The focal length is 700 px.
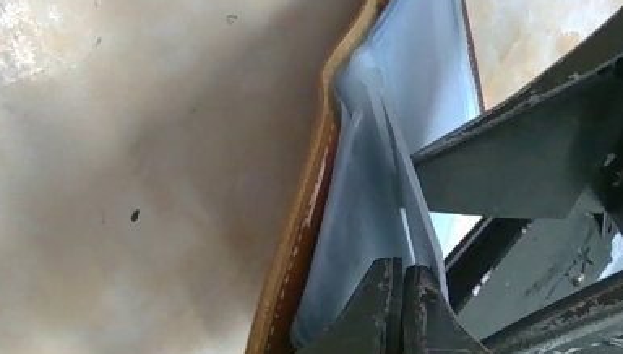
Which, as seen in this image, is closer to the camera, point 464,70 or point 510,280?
point 464,70

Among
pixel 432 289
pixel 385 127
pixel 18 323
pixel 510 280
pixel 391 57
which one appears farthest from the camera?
pixel 510 280

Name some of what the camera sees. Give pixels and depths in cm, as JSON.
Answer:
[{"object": "card holder", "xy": [388, 111], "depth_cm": 16.7}]

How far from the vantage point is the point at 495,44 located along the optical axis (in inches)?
10.31

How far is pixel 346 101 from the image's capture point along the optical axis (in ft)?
0.531

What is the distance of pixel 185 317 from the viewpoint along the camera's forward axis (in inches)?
7.08

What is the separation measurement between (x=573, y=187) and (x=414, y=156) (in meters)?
0.054

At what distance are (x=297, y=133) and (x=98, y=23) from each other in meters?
0.066

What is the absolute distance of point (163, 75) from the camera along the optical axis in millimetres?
155

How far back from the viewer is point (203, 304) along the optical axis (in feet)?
0.601

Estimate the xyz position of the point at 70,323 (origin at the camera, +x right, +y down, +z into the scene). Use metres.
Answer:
(-0.050, 0.031, 0.154)

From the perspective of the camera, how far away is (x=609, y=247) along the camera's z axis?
1.390 ft

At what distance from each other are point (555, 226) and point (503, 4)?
14.9cm

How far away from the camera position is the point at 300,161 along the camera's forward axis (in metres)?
0.197

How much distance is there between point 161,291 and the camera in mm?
171

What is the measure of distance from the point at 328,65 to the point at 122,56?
0.165 feet

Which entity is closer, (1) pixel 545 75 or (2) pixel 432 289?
(2) pixel 432 289

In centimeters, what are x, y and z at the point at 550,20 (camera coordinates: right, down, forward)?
(10.3, -6.8, 29.4)
